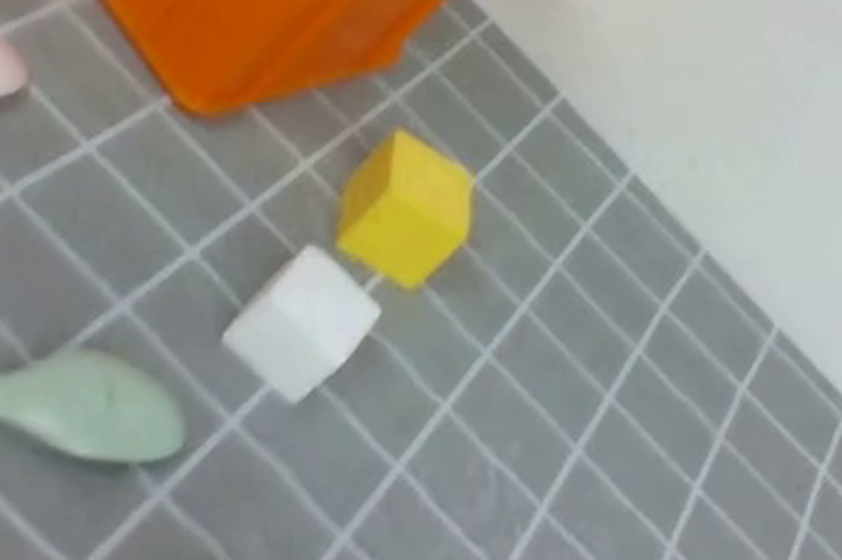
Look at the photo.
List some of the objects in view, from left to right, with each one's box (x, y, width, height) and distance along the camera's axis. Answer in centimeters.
1. white cube: [224, 246, 156, 158], 45.5 cm
2. yellow cube: [338, 129, 134, 161], 51.0 cm

